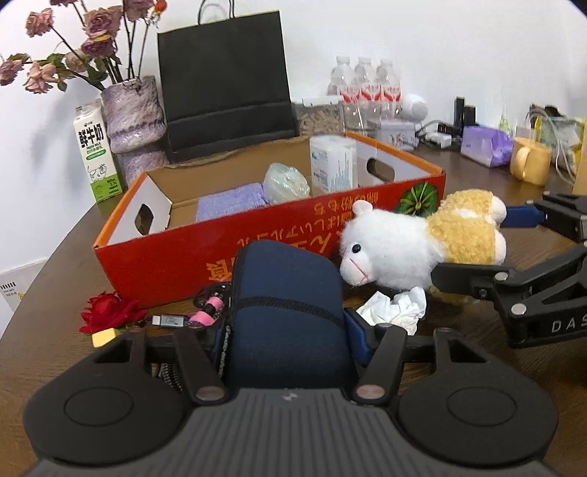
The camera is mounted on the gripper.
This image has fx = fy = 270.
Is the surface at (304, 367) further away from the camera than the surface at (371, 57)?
No.
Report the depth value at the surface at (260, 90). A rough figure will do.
Around 48cm.
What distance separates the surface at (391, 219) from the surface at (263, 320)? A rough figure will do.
Around 12cm.
